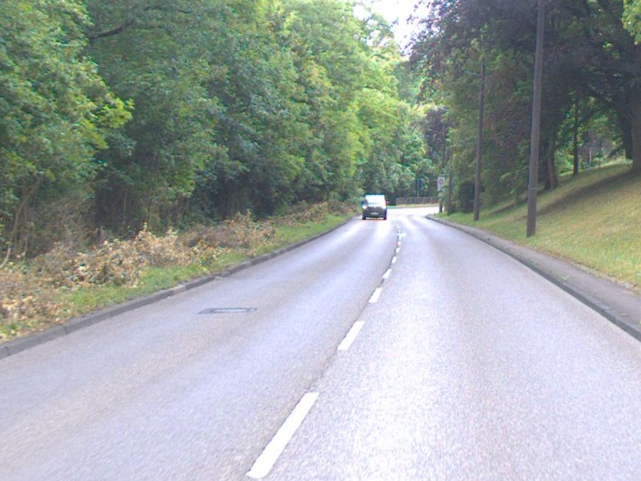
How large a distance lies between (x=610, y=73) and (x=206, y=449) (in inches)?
2091

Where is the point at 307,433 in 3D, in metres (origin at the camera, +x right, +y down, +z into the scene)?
(-0.08, 1.23, 8.54)

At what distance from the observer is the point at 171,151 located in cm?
3200

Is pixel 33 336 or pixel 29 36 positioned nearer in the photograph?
pixel 33 336

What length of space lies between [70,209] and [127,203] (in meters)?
5.71

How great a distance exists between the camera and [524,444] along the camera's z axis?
7896 millimetres

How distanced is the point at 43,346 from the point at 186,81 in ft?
58.8

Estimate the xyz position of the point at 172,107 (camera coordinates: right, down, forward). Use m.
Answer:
(-3.52, -3.05, 30.81)

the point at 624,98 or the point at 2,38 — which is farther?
the point at 624,98

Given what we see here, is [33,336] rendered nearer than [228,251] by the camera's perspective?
Yes

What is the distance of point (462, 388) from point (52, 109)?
10.9m

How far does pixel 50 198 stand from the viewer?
27120 mm

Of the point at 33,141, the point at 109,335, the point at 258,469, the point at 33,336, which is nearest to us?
the point at 258,469

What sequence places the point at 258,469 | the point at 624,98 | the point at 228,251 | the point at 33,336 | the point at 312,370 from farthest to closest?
the point at 624,98 > the point at 228,251 > the point at 33,336 > the point at 312,370 > the point at 258,469

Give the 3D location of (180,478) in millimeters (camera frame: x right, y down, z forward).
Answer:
(-762, 1251, 7147)

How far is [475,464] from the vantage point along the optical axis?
7325mm

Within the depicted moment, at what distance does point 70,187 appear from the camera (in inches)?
1097

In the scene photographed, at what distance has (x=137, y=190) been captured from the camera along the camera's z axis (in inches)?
1320

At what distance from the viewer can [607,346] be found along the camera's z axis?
1318 centimetres

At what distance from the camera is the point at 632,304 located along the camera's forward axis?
57.1ft

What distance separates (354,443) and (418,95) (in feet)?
174

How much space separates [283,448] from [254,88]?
123 ft

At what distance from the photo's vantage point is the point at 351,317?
16807 millimetres
